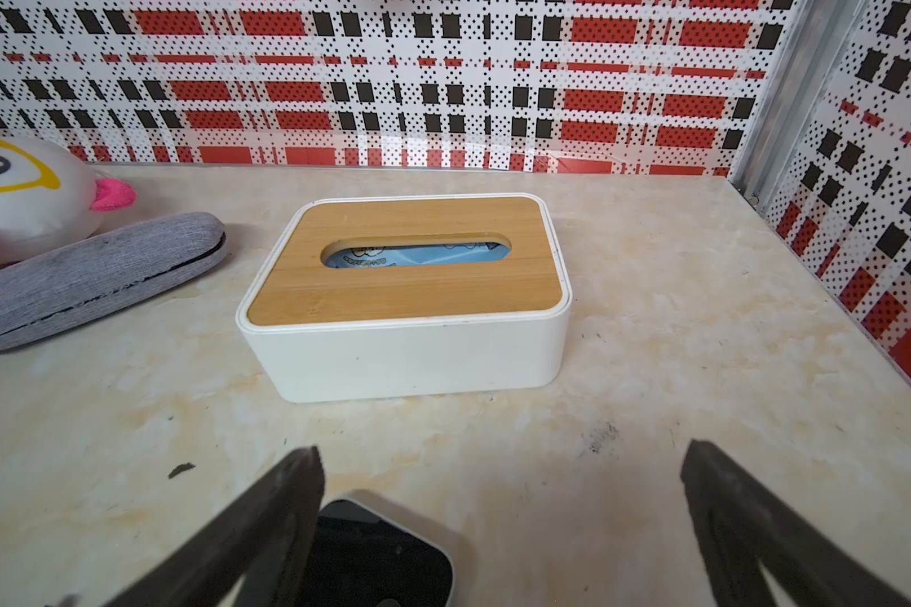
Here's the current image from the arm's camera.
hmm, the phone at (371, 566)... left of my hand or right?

left

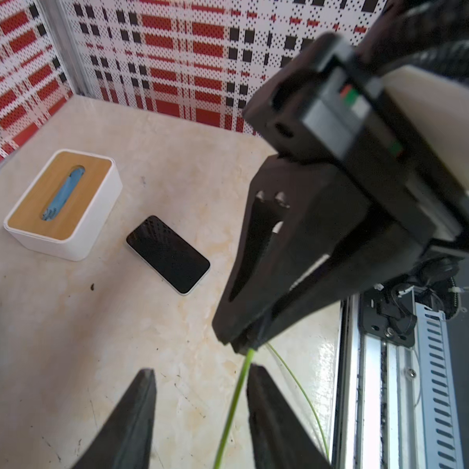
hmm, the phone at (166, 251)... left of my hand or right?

left

